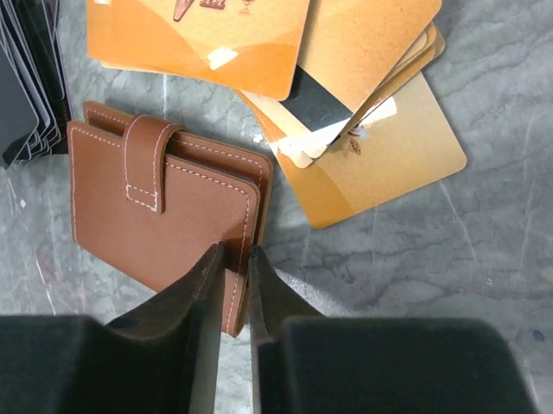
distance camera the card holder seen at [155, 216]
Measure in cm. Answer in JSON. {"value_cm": 15.8}
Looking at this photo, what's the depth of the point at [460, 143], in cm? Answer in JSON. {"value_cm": 10.8}
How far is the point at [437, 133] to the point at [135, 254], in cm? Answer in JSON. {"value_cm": 13.6}
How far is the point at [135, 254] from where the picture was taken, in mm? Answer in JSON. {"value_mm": 173}
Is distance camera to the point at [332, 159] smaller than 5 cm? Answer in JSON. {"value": false}
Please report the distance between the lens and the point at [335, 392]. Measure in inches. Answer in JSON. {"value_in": 1.2}
